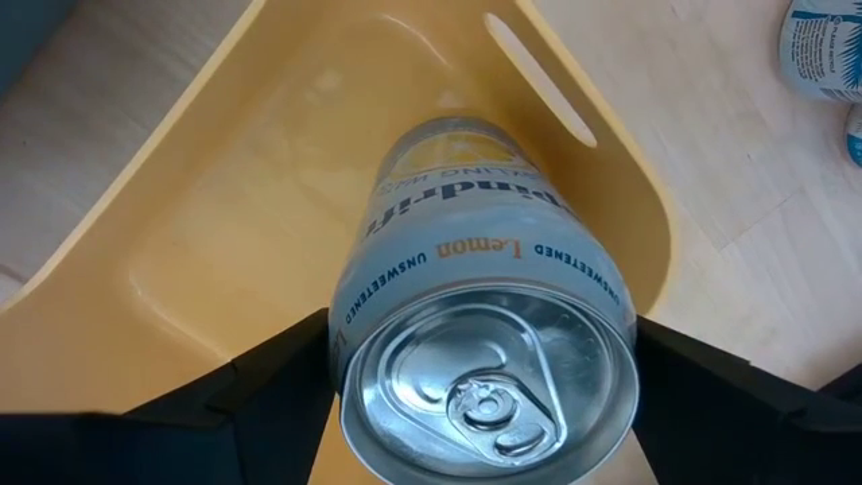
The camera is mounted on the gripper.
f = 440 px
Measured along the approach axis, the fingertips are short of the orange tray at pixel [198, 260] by 8.2 cm.
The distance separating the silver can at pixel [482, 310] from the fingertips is 3.5 cm.
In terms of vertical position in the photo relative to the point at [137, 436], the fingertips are further up.
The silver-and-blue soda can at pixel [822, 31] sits 17.0 cm from the gripper's fingertips.
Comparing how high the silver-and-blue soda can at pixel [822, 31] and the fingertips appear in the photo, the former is higher.
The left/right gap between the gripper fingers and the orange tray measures 11.4 cm left.
